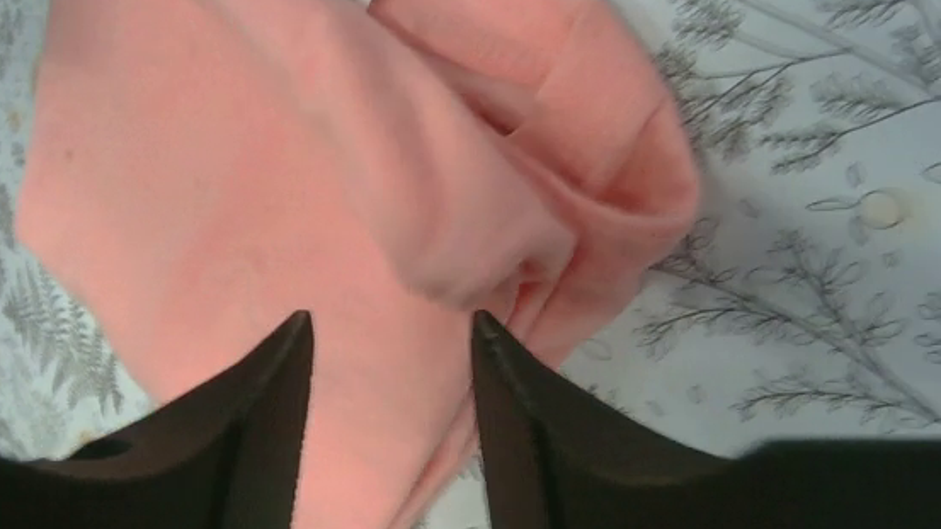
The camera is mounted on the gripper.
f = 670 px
- So is the pink cloth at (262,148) left of the fingers, or right of them?
a: right b: left
- b
- Please estimate how far the pink cloth lies ahead of the gripper tips along its pointing axis.
a: 10.1 centimeters b: 6.4 centimeters
- a
